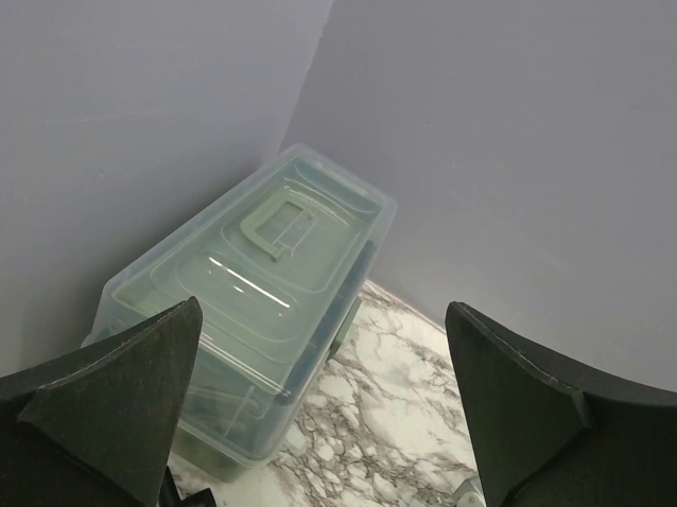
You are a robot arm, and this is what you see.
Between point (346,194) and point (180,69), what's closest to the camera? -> point (180,69)
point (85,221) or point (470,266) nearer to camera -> point (85,221)
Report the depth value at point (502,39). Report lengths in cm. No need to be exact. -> 56 centimetres
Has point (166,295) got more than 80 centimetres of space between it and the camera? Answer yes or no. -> no
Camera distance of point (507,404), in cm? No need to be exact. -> 10 centimetres
